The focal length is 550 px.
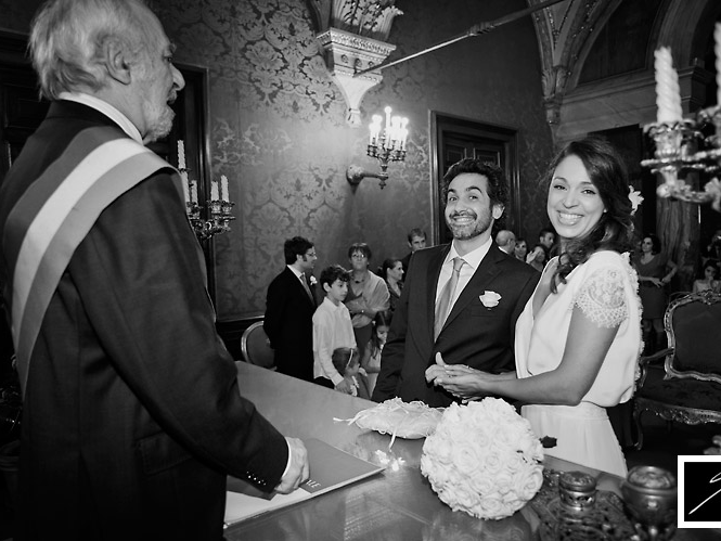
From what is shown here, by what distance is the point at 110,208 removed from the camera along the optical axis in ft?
3.50

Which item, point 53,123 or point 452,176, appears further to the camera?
point 452,176

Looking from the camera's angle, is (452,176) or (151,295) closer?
(151,295)

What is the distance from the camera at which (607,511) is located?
1009 mm

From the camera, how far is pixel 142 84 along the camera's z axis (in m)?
1.29

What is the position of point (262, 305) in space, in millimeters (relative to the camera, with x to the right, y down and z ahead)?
(-1036, 368, 5870)

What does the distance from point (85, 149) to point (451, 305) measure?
1715 mm

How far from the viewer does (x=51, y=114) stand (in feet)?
4.01

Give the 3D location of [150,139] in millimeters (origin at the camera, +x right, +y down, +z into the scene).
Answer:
(-523, -326, 1373)

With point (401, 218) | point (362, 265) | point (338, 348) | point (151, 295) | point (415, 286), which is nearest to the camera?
point (151, 295)

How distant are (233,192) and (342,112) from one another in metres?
1.78

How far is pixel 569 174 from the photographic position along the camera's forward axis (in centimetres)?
185

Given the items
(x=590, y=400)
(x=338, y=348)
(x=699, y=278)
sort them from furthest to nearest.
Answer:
1. (x=699, y=278)
2. (x=338, y=348)
3. (x=590, y=400)

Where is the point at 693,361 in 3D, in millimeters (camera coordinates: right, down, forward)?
(2705, 740, 4513)

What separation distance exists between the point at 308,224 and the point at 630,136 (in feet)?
20.7

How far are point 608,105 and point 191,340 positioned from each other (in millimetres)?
9890

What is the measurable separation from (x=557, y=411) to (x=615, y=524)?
94 centimetres

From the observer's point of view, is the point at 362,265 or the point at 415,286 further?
the point at 362,265

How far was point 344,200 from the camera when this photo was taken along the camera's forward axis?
21.7 feet

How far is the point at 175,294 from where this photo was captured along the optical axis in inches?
41.9

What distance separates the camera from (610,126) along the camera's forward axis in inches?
370

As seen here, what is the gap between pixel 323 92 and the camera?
6334 mm

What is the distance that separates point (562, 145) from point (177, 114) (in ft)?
23.0
